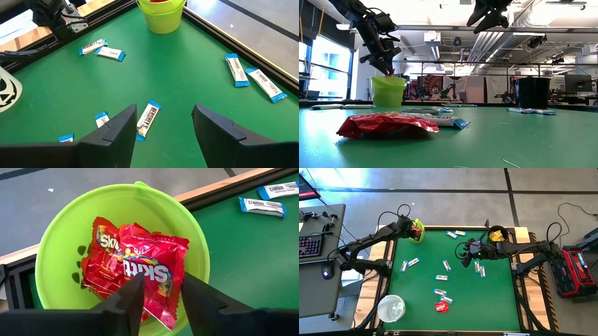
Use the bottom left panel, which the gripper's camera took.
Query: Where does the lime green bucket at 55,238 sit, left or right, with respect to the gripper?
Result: left
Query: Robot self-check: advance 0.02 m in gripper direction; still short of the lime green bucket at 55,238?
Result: yes
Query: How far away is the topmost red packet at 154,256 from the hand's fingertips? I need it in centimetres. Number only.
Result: 1.8
